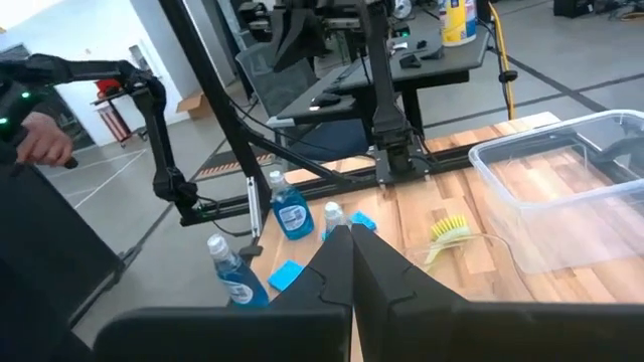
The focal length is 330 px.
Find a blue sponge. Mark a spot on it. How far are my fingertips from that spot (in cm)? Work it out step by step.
Where the fingertips would meet: pixel (350, 238), depth: about 10.9 cm
Blue sponge: pixel (278, 280), depth: about 62.6 cm
Ahead = object depth - fingertip depth = 62.6 - 10.9 = 51.7 cm
Right of the fingertips: about -9.0 cm
Down from the fingertips: about 16.9 cm
Total distance = sqrt(ahead^2 + right^2 + down^2) = sqrt(51.7^2 + (-9.0)^2 + 16.9^2) = 55.1 cm
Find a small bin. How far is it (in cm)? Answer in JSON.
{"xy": [561, 170], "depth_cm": 65.1}
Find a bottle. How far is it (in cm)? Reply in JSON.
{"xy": [247, 292], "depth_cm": 56.7}
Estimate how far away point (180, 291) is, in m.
2.04
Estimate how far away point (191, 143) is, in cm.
461.7
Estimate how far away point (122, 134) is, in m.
5.40
